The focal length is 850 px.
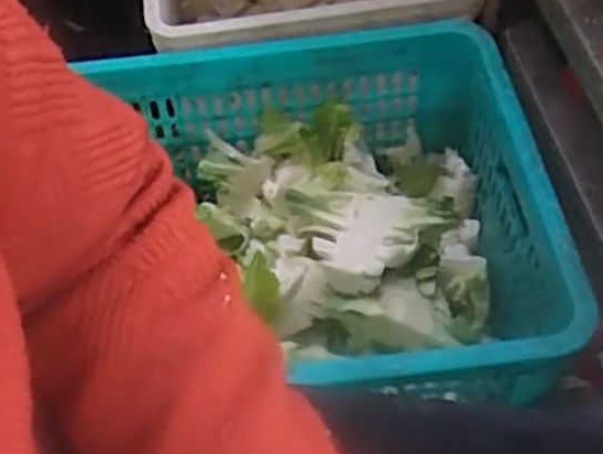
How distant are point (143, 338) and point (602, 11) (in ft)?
1.471

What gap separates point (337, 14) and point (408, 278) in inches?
10.67

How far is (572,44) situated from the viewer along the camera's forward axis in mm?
627

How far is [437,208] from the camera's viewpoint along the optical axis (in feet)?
2.500

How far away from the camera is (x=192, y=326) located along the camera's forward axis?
1.076ft

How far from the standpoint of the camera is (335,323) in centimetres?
73.9

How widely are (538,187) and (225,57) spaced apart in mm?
320

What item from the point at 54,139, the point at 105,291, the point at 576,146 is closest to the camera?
the point at 54,139

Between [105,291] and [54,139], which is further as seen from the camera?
[105,291]

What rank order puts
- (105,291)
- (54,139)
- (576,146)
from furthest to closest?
(576,146)
(105,291)
(54,139)

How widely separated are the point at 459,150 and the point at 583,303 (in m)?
0.272

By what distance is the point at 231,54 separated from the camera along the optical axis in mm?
803

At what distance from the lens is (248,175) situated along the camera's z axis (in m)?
0.836

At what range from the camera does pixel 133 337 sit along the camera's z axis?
0.323 m

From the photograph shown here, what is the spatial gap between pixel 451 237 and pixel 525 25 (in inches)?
8.65

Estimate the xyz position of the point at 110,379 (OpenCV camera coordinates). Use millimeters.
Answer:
(-72, 57, 322)

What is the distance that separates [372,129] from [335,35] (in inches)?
4.94

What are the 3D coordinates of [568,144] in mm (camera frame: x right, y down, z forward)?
(237, -74, 758)

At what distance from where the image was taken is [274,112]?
838 mm

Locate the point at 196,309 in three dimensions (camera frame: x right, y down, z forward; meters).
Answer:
(-0.041, 0.031, 0.332)

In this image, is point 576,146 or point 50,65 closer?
point 50,65

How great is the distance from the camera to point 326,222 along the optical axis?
769mm
